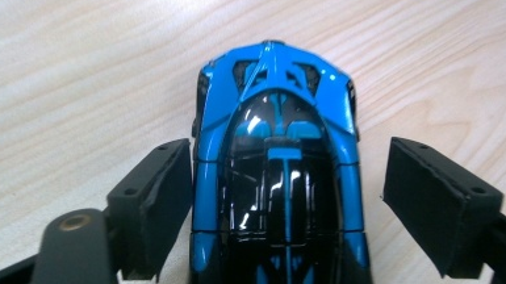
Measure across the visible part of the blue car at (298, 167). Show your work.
Real size ≈ 5.3 cm
Edges: (195, 167), (358, 167)
Apparent size = 358 - 195 = 163 px
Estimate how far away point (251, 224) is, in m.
0.083
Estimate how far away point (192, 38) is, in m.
0.151
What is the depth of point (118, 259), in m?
0.063
